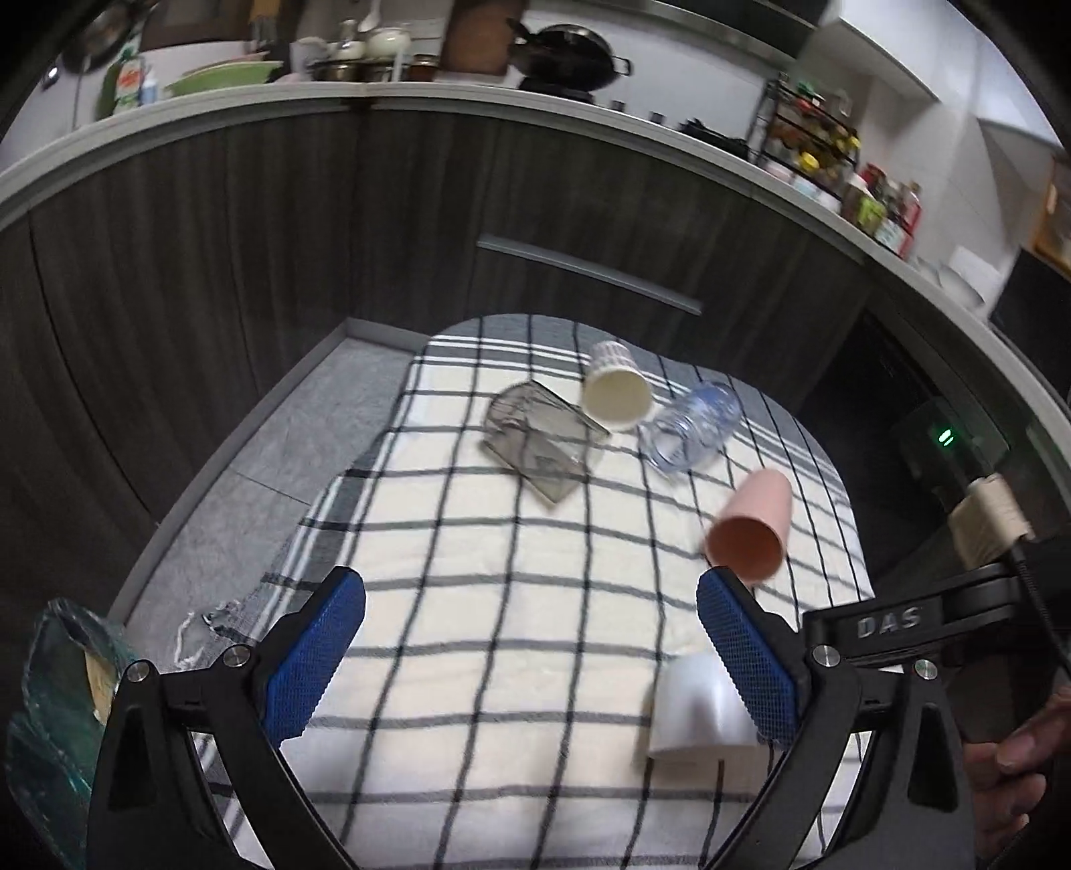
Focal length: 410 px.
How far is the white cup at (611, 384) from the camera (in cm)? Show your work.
Real span ≈ 7.0 cm
Opposite edges: (584, 379), (652, 393)
Span in pixels = √((652 - 584)² + (393 - 379)²) = 69 px
Distance = focal length · real span / span in pixels = 410 · 7.0 / 69 = 41.6 cm
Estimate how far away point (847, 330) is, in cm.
80.4
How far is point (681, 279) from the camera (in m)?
0.892
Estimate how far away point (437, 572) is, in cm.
27.6
